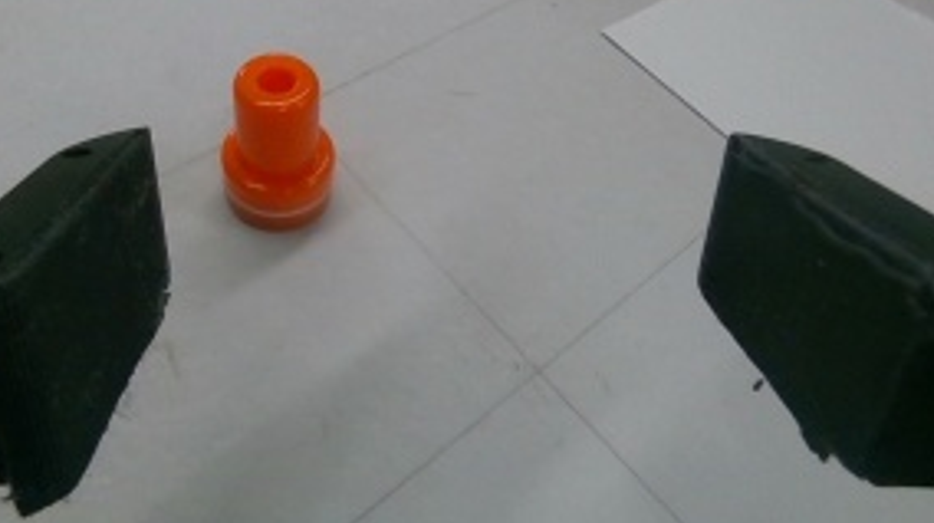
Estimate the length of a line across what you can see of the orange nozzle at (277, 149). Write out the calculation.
Physical span ≈ 4.0 cm
Opposite edges: (277, 54), (277, 228)
Span in the image = 228 - 54 = 174 px
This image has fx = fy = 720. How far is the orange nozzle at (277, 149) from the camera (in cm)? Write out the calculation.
Distance from the camera = focal length × physical span / span in the image = 720 × 4.0 / 174 = 16.6 cm
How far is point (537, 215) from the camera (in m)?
0.177
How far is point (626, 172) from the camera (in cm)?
18.8
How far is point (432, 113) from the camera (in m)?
0.192
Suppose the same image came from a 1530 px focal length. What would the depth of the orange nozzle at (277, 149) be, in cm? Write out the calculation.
Distance from the camera = focal length × physical span / span in the image = 1530 × 4.0 / 174 = 35.2 cm
